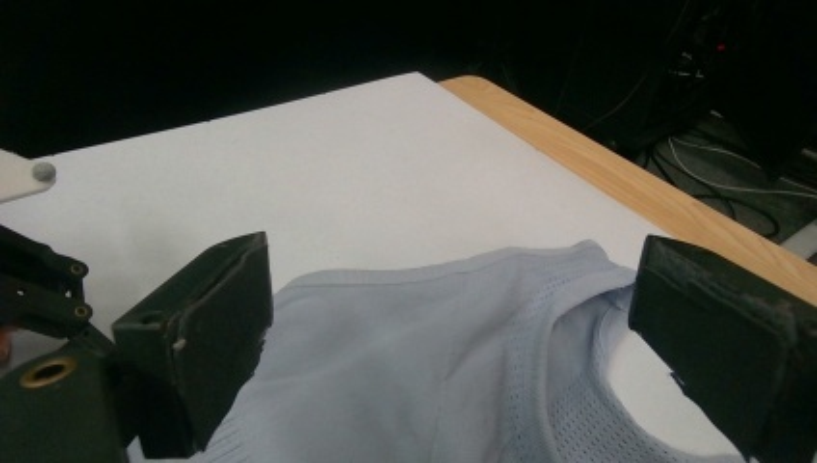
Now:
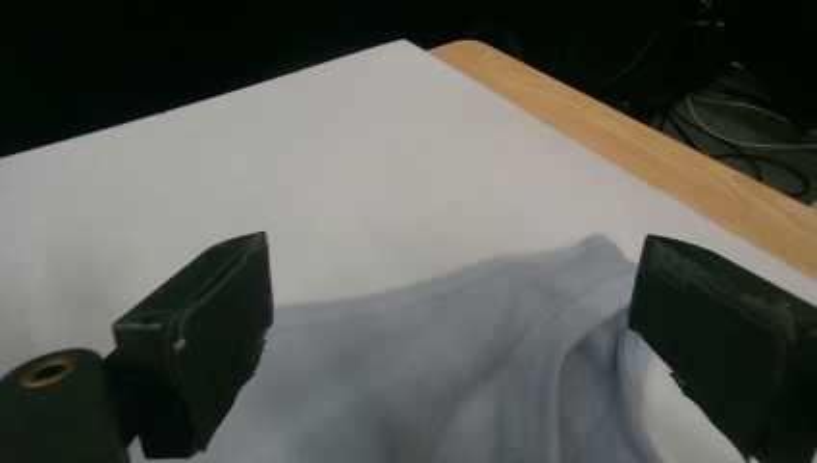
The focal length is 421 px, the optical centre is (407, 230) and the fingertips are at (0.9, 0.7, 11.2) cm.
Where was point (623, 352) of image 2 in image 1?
[599, 328]
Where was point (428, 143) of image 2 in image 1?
[437, 160]
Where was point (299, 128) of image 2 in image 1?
[323, 141]
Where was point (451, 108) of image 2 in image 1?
[458, 132]
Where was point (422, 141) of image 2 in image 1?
[432, 158]
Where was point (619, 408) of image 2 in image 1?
[591, 369]
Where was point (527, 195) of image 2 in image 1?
[520, 206]
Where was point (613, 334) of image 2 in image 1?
[589, 313]
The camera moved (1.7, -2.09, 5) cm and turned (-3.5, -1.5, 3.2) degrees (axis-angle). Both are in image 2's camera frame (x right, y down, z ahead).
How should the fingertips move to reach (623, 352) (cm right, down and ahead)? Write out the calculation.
In image 1: (599, 328)
Lens distortion: small
Corrected for the turn = (599, 328) rotated by (3.5, 1.5, -3.2) degrees = (615, 291)
Parallax in y = 291 - 352 = -61 px
Pixels from centre = 291 - 230 = 61 px
Depth = (focal length * move down - pixels from centre * move ahead) / parallax = (421 * (-2.09) - 61 * 5) / (-61) = (-879.89 - 305) / (-61) = -1184.89 / (-61) = 19.4 cm
Right of the camera = (x - centre x) * depth / focal length = (623 - 407) * 19.4 / 421 = 10.0 cm
Down from the camera = (y - centre y) * depth / focal length = (352 - 230) * 19.4 / 421 = 5.6 cm
Offset = (right, down, depth) - fingertips = (10.0, 5.6, 19.4) - (0.9, 0.7, 11.2) = (9.1, 4.9, 8.2) cm
Is that point where the fingertips would close? no
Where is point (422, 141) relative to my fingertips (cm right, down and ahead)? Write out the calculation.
In image 1: (432, 158)
Lens distortion: small
Corrected for the turn = (432, 158) rotated by (3.5, 1.5, -3.2) degrees = (439, 129)
Parallax in x = 439 - 422 = 17 px
Pixels from centre = 439 - 407 = 32 px
Depth = (focal length * move right - pixels from centre * move ahead) / parallax = (421 * 1.7 - 32 * 5) / 17 = (715.7 - 160) / 17 = 555.7 / 17 = 32.7 cm
Right of the camera = (x - centre x) * depth / focal length = (422 - 407) * 32.7 / 421 = 1.2 cm
Down from the camera = (y - centre y) * depth / focal length = (141 - 230) * 32.7 / 421 = -6.9 cm
Offset = (right, down, depth) - fingertips = (1.2, -6.9, 32.7) - (0.9, 0.7, 11.2) = (0.3, -7.6, 21.5) cm
Is that point where the fingertips would close? no
